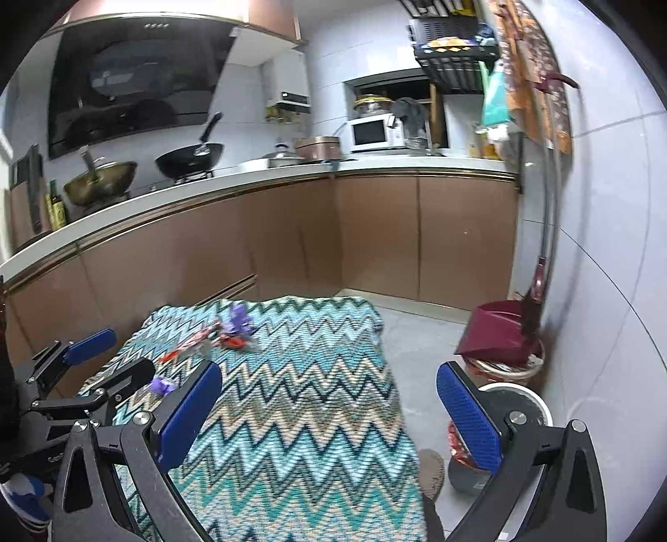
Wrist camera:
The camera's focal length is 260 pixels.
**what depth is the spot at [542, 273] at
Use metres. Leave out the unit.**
0.474

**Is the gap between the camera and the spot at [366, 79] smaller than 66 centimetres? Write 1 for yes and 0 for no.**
0

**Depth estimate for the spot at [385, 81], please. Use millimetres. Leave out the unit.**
1411

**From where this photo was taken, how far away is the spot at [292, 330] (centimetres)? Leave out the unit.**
50.6

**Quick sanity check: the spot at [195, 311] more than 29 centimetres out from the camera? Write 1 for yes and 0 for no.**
1

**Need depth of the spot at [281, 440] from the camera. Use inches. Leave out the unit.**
11.1

